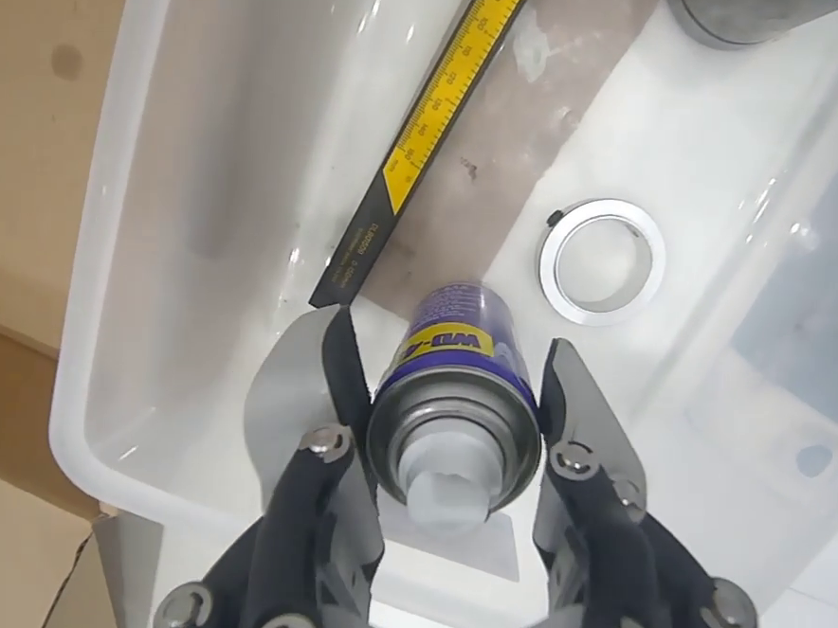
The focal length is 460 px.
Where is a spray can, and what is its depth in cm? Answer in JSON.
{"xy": [454, 436], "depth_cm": 10.2}
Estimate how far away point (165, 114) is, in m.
0.09
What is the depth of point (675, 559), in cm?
7.9
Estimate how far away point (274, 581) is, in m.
0.07
